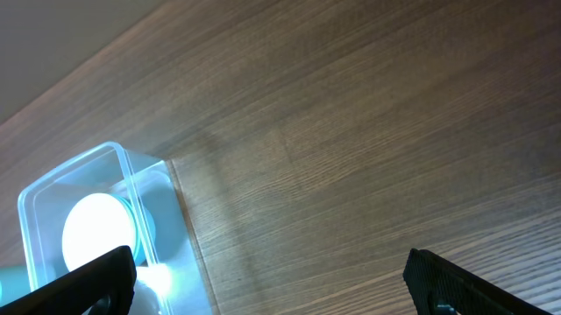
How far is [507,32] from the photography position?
0.318m

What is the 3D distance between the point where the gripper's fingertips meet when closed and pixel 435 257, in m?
0.048

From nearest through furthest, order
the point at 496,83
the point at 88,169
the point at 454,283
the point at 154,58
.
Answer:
the point at 454,283, the point at 496,83, the point at 88,169, the point at 154,58

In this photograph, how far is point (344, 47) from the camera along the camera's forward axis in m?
0.371

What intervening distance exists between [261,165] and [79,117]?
356 mm

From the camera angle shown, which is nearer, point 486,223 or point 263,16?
point 486,223

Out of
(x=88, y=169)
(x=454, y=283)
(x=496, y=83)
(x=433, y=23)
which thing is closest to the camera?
(x=454, y=283)

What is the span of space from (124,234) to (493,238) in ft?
1.395

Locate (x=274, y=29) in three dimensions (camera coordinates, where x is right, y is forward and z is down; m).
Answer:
(-0.005, 0.405, -0.182)

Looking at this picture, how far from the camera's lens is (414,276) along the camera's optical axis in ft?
0.301

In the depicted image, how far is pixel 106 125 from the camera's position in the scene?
18.68 inches

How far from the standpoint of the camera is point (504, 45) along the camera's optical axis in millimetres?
317

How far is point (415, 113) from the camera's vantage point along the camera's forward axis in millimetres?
335

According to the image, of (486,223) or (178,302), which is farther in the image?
(178,302)

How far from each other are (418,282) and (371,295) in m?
0.272

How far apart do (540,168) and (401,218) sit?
148mm

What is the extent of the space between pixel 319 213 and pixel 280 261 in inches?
3.08

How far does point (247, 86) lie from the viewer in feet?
1.331

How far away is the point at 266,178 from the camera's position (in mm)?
379

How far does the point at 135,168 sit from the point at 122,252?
294mm

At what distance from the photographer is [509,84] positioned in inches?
12.22

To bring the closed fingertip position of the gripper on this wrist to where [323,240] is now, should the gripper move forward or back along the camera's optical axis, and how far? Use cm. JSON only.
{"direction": "forward", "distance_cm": 25.3}

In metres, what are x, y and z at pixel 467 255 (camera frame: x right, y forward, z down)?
(0.203, 0.301, 0.107)

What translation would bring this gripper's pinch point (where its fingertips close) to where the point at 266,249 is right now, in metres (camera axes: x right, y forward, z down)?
(-0.015, 0.272, 0.086)

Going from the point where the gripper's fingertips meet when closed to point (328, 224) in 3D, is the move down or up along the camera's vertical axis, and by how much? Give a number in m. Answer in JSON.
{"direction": "down", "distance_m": 0.049}

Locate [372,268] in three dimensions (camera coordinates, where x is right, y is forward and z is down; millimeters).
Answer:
(110, 327, 129)

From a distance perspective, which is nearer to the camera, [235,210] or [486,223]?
[486,223]
